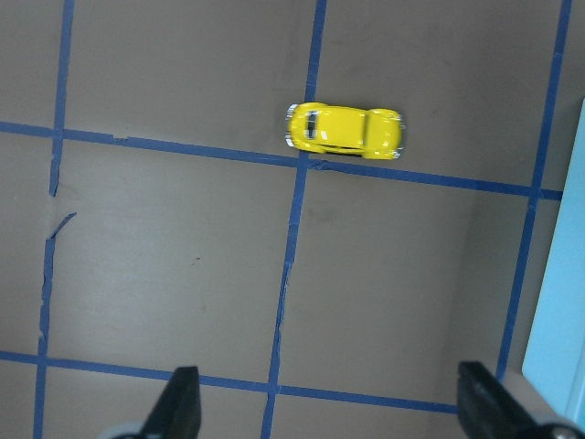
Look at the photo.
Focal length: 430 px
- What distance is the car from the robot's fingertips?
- approximately 286 mm
